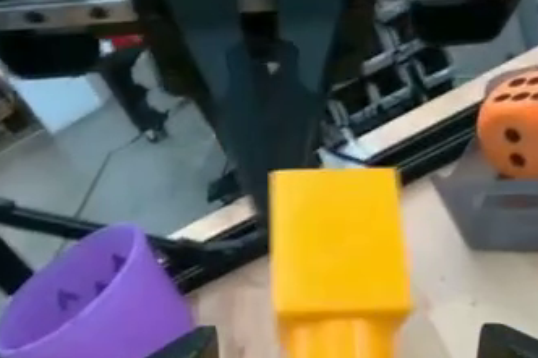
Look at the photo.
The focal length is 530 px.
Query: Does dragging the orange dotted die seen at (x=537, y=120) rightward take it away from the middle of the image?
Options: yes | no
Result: yes
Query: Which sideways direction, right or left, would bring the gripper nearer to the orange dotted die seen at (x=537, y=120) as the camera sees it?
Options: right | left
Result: right
